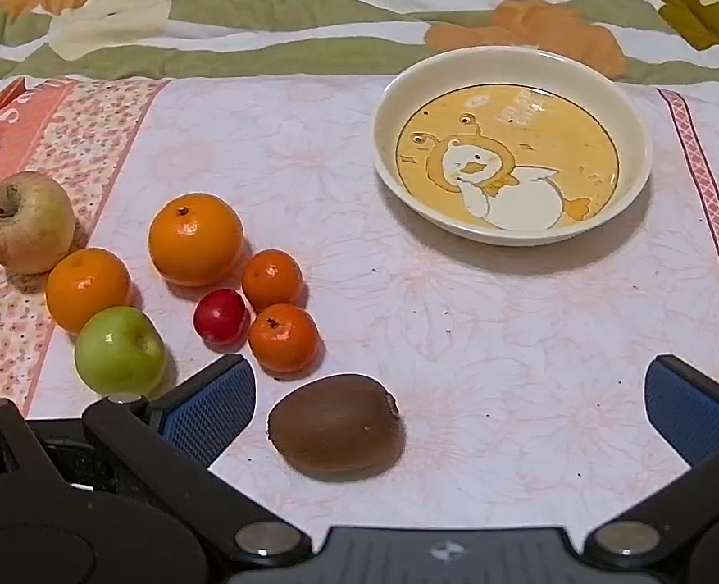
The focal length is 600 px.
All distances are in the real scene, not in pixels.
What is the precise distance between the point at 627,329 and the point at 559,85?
0.709 ft

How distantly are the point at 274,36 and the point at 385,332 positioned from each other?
65.4 centimetres

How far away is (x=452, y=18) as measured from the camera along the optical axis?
2.756 ft

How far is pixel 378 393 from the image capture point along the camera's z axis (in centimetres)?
30.1

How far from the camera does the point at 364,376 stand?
1.025 ft

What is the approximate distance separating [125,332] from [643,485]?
0.291 meters

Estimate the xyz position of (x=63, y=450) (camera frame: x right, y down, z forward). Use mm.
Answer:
(-48, 26, 88)

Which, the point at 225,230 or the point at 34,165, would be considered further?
the point at 34,165

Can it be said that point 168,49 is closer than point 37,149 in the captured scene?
No

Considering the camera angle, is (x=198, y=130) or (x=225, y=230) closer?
(x=225, y=230)

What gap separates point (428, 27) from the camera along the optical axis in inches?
32.46

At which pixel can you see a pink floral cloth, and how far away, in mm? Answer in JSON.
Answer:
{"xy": [519, 344], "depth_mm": 345}

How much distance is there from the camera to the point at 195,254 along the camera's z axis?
36.0 cm

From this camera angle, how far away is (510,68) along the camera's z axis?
0.458 metres

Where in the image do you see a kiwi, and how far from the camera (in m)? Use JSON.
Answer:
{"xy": [336, 423], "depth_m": 0.291}

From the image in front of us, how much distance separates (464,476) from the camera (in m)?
0.307

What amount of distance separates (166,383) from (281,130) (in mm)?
221

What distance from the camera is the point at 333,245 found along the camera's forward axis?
1.311ft

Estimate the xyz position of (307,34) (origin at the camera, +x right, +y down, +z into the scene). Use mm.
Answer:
(-83, -374, 841)
